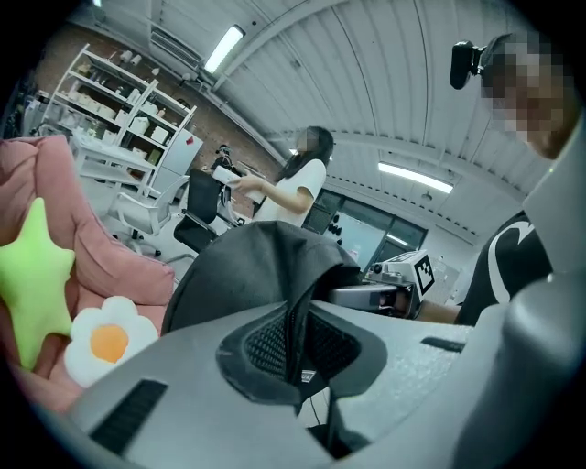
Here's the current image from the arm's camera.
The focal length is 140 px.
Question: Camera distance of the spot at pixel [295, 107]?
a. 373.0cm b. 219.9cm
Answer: b

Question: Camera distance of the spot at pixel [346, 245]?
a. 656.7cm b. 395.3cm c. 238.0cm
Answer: b

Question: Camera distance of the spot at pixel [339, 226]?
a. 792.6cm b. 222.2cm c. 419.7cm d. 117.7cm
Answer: c

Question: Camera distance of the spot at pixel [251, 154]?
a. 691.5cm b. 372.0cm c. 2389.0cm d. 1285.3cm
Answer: b

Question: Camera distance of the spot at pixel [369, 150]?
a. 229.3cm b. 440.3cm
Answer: a

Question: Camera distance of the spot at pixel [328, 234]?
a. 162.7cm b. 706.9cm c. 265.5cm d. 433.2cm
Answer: d

